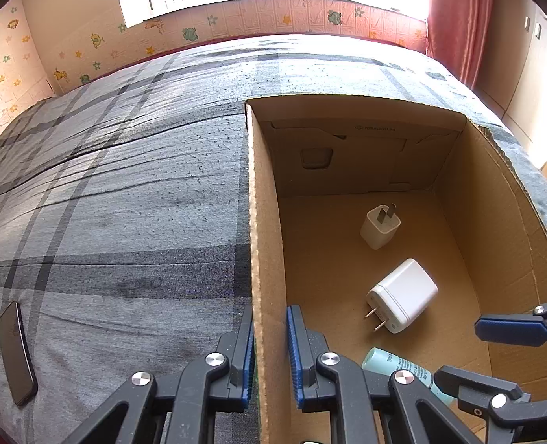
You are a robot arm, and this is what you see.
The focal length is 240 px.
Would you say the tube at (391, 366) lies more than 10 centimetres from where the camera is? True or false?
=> True
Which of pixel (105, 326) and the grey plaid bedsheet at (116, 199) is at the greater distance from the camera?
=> The grey plaid bedsheet at (116, 199)
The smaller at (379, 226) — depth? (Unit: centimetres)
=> About 19.5 centimetres
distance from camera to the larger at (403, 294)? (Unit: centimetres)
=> About 15.8 centimetres
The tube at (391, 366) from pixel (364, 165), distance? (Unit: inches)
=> About 7.1 inches
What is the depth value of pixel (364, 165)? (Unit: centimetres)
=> About 22.3 centimetres
